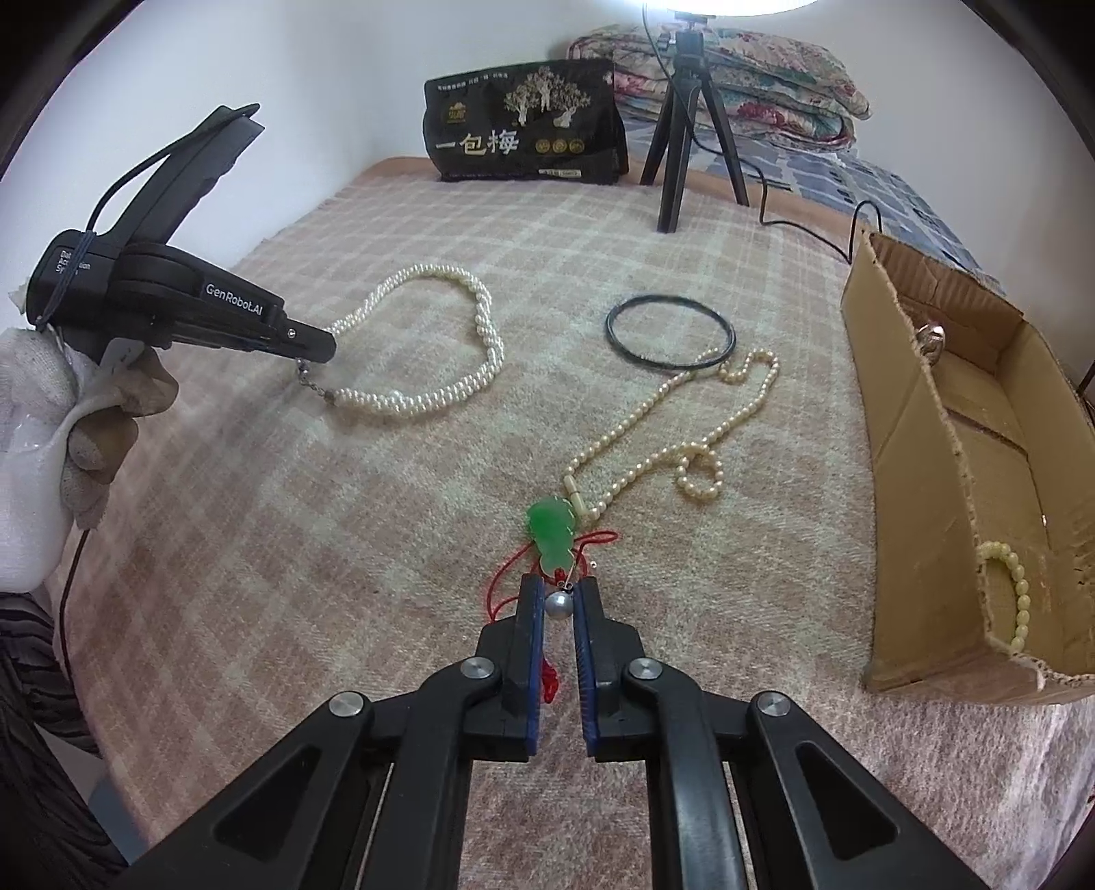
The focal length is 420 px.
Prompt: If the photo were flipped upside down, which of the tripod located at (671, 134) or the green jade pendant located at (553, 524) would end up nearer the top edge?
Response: The green jade pendant

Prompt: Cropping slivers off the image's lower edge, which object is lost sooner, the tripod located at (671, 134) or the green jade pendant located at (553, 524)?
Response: The green jade pendant

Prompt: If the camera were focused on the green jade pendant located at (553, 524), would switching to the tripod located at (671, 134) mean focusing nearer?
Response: No

